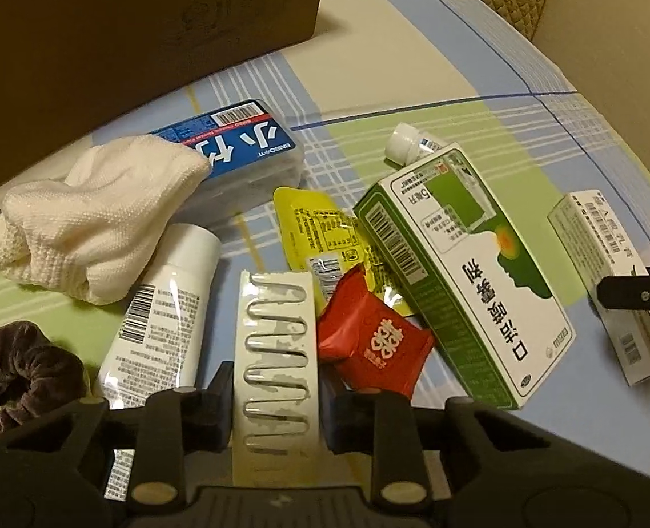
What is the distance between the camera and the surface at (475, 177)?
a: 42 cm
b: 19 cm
b

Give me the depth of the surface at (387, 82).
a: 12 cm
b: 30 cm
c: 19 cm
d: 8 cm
b

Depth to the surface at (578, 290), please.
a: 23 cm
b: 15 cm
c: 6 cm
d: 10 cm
a

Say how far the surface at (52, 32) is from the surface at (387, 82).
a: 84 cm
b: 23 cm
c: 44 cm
b

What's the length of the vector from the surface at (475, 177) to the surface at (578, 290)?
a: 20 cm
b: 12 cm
b

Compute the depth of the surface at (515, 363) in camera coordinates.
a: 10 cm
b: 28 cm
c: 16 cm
c

